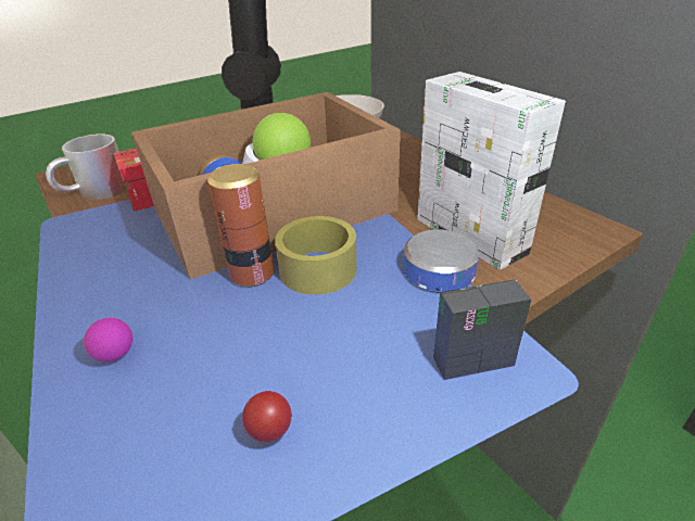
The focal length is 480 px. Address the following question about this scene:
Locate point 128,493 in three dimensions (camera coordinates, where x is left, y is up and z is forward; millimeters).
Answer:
(165, -175, 358)

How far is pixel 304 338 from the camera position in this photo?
1.585ft

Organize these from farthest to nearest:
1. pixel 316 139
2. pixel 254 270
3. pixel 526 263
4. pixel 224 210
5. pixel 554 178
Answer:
pixel 554 178 > pixel 316 139 > pixel 526 263 > pixel 254 270 > pixel 224 210

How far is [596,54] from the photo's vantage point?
71.6cm

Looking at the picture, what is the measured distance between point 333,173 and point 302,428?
0.319m

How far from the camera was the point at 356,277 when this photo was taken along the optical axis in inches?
22.08

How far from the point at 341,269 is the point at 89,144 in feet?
1.663

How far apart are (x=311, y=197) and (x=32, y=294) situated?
1.971 meters

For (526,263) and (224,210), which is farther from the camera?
(526,263)

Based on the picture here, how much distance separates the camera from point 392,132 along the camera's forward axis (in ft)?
1.999

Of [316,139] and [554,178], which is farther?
[554,178]

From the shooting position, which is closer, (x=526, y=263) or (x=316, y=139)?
(x=526, y=263)

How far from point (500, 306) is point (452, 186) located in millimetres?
225

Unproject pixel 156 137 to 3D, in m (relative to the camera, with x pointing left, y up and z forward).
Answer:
(0.259, 0.168, 0.647)

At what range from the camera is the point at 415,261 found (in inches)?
20.71

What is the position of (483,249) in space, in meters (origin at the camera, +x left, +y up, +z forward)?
(-0.164, 0.014, 0.571)

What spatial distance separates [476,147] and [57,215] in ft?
1.988

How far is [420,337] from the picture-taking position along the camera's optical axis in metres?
0.479

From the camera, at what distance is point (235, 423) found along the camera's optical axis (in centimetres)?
40.4

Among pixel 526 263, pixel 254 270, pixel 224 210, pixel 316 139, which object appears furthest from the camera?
pixel 316 139

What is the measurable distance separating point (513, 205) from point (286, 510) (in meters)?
0.368

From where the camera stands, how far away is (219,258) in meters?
0.574

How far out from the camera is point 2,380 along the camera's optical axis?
65.49 inches
